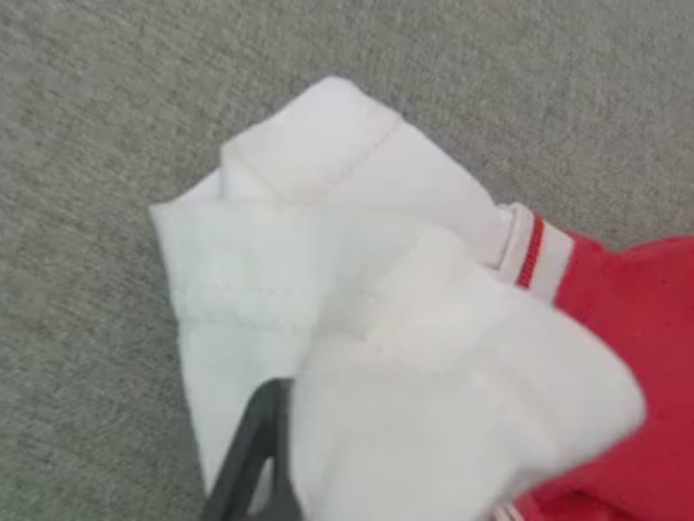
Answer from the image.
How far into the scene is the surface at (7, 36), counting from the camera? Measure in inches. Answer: 5.7 in
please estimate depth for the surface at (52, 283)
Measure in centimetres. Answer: 13.9 cm
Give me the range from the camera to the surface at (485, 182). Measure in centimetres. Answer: 19.0 cm
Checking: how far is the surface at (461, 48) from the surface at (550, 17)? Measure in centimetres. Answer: 3.6 cm
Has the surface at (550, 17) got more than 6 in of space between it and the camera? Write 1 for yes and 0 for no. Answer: 1
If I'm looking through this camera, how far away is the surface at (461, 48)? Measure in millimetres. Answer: 200 mm
